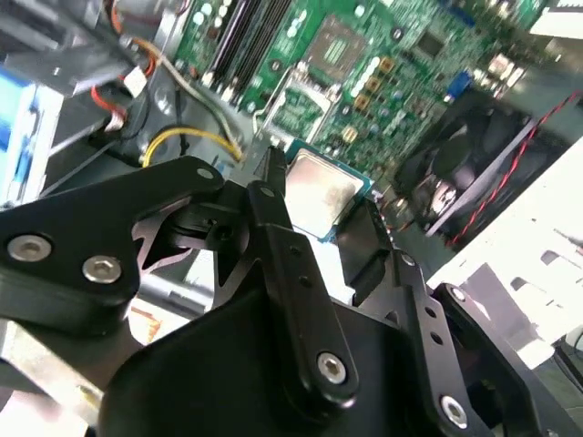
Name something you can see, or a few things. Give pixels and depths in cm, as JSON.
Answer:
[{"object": "socket", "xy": [336, 44], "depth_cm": 30.5}]

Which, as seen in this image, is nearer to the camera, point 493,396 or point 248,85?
point 493,396

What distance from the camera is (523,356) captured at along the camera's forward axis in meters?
0.309

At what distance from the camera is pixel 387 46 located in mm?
306

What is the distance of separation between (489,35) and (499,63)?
2.6 centimetres

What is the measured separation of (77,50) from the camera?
0.235 m

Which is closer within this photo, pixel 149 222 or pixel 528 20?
pixel 149 222

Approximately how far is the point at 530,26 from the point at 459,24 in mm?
60

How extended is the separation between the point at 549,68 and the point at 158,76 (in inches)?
12.47

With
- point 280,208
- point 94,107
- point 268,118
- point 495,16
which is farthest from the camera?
point 268,118

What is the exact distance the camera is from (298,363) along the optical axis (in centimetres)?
6.3

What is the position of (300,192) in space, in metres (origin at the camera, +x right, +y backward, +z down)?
(0.004, -0.153, -0.010)

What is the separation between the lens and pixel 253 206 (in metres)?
0.104

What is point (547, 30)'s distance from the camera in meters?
0.285

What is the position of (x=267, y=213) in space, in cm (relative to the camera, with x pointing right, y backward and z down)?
(-0.7, -10.3, -0.1)

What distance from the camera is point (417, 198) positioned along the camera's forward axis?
27.6cm

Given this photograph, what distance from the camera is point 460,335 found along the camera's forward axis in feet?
0.358
